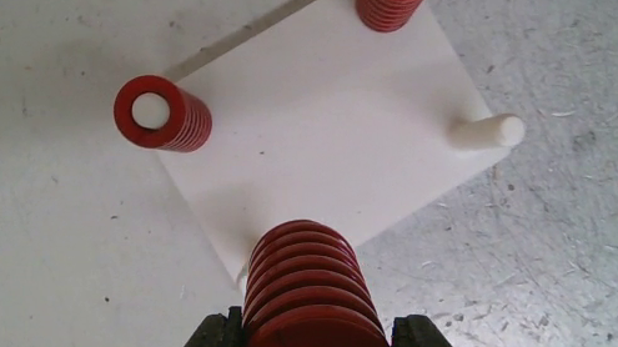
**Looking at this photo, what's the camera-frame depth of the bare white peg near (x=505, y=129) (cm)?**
around 19.1 centimeters

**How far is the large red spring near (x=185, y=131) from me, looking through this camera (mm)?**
around 204 millimeters

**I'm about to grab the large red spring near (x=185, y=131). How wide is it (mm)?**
around 28 millimeters

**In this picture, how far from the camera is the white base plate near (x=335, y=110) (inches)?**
around 9.8 inches

